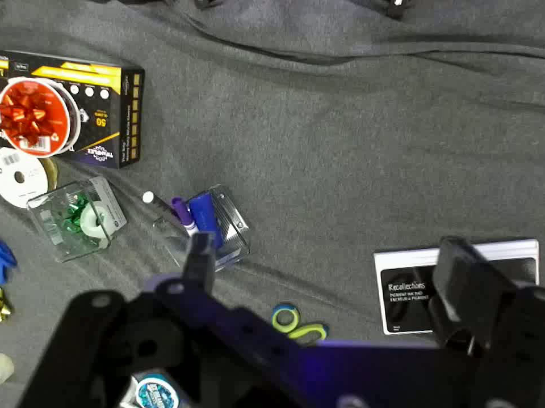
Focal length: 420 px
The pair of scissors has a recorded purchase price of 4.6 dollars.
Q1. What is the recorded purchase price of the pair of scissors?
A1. 4.6 dollars

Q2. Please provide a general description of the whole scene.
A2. A grey fabric surface is seen from above, with craft and gift-wrapping supplies gathered mostly on the left, including a bow, spools, a printed box and clear containers. A pair of scissors lies near the lower centre, and a flat package labelled "Recollections" lies on the right. Dark parts of what appears to be a gripper extend across the bottom of the view.

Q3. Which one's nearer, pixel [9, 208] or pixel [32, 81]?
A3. I'd say pixel [32, 81].

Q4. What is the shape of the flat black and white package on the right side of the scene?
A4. Rectangular

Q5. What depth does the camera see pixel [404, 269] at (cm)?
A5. The depth is 57.5 cm.

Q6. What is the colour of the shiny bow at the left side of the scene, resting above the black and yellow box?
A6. Red

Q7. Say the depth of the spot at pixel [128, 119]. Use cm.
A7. That's 55.0 cm.

